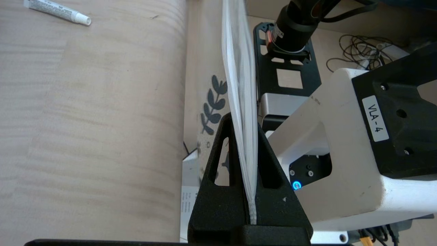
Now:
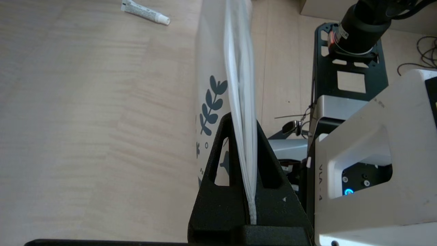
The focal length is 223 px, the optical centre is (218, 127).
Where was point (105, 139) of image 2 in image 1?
[10, 172]
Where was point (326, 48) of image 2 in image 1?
[265, 46]
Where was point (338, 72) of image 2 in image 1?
[278, 70]
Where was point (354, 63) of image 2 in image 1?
[290, 61]
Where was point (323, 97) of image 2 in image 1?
[266, 95]
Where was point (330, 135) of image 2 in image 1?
[276, 132]
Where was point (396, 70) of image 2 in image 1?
[325, 64]
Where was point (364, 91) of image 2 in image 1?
[301, 87]
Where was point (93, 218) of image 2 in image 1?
out of view
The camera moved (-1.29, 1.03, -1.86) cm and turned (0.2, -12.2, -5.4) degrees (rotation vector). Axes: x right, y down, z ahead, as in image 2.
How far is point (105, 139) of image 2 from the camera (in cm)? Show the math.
Same point in image 1: (10, 172)
Lens distortion: small
Corrected for the turn = (10, 172) rotated by (-0.2, 12.2, 5.4) degrees = (82, 151)
Shift in x = 82 − 105 = -23 px
Pixels from centre = 82 − 218 = -136 px
Depth = (focal length × move right − pixels from centre × move ahead) / shift = (223 × (-1.29) − (-136) × (-1.86)) / (-23) = (-287.67 − 252.96) / (-23) = -540.63 / (-23) = 23.5 cm
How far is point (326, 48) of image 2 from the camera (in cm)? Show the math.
Same point in image 1: (265, 46)
Lens distortion: small
Corrected for the turn = (265, 46) rotated by (-0.2, 12.2, 5.4) degrees = (326, 48)
Shift in x = 326 − 326 = 0 px, too small to triangulate
Estimated depth ≈ 50.9 cm
